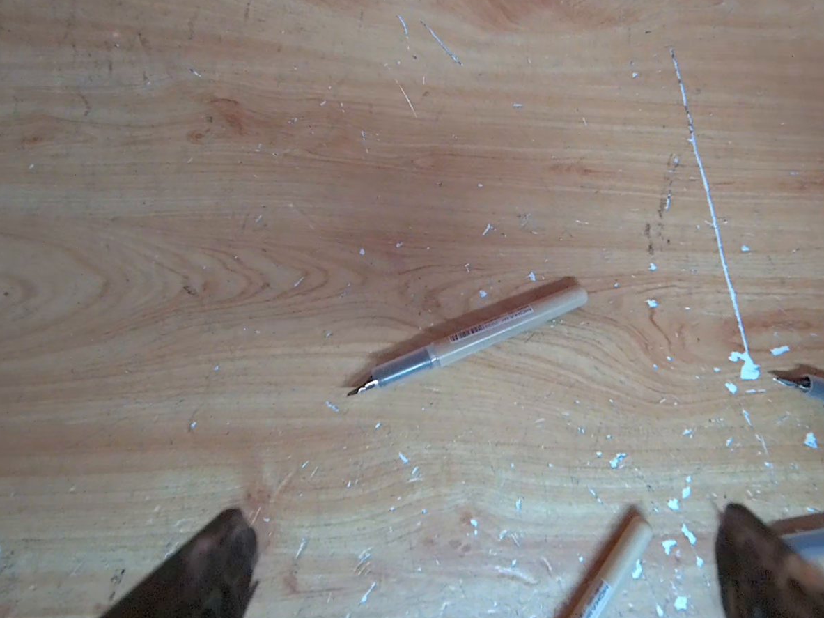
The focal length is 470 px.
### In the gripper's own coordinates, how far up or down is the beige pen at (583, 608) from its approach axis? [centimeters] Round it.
13 down

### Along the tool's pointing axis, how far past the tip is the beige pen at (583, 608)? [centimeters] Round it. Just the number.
6

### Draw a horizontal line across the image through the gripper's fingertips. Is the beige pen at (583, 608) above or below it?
below

